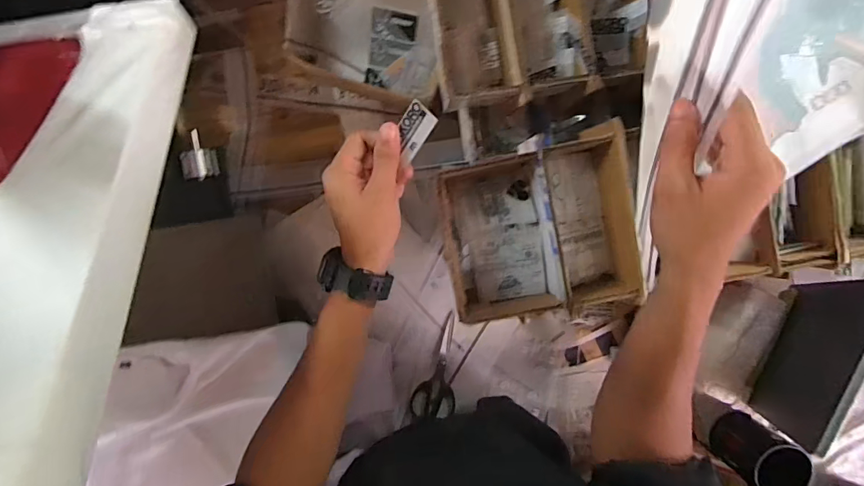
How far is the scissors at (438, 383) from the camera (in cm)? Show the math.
Opposite edges: (449, 311), (451, 414)
Actual size across the line of sight ≈ 16.4 cm
Size in the image = √((451 − 449)² + (414 − 311)²) = 103 px
Focal length ≈ 450 px
Distance from the camera = focal length × actual size ÷ size in the image = 450 × 16.4 ÷ 103 = 71.7 cm
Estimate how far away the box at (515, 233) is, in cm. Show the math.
Opposite edges: (442, 235), (634, 210)
Actual size across the line of sight ≈ 19.8 cm
Size in the image = √((634 − 442)² + (235 − 210)²) = 194 px
Distance from the camera = focal length × actual size ÷ size in the image = 450 × 19.8 ÷ 194 = 45.9 cm
